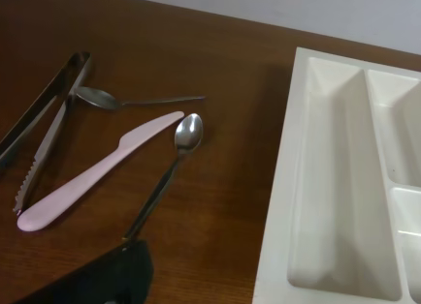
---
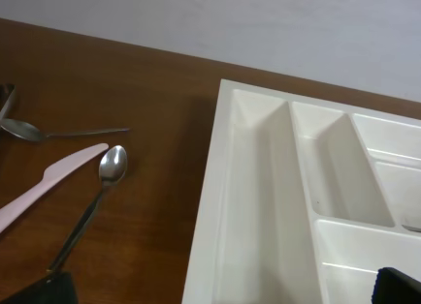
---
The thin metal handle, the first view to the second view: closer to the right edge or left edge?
Left edge.
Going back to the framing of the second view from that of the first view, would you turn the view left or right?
Right.
